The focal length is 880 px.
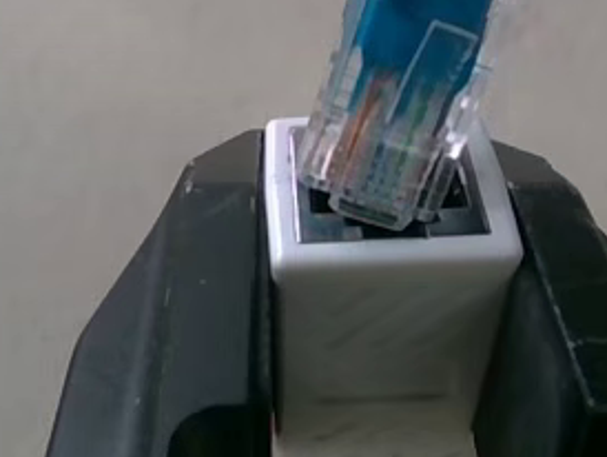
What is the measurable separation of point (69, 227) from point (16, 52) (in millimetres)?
26

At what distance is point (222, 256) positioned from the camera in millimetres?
71

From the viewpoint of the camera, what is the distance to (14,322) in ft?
0.319

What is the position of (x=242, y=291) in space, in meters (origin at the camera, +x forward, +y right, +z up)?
(0.068, -0.005, -0.005)

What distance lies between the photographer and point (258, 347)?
0.209ft

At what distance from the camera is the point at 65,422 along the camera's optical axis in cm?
6.2

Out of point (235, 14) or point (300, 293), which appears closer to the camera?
point (300, 293)

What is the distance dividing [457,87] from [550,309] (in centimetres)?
1.8

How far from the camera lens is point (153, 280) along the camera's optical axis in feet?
0.227

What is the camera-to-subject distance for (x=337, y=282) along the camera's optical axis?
0.235ft

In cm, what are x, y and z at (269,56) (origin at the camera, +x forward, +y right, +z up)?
(11.8, -0.5, 2.4)

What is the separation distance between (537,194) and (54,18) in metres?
0.070

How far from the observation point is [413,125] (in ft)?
0.229

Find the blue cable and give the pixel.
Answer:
(430, 56)

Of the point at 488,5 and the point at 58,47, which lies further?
the point at 58,47

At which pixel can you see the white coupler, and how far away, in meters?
(386, 289), 0.072 meters

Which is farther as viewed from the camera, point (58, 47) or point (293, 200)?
point (58, 47)

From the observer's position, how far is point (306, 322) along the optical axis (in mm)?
74
